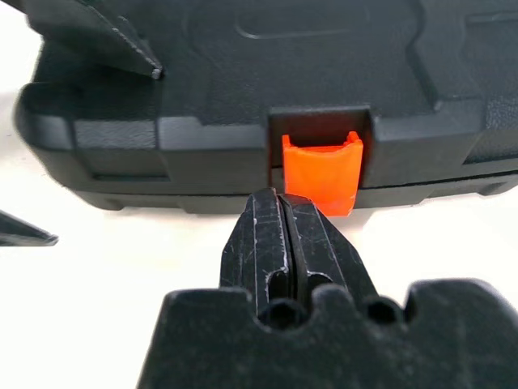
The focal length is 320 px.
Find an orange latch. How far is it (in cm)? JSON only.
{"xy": [322, 173], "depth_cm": 11.8}
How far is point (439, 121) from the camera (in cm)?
11.7
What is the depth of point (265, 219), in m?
0.092
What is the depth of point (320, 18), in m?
0.142
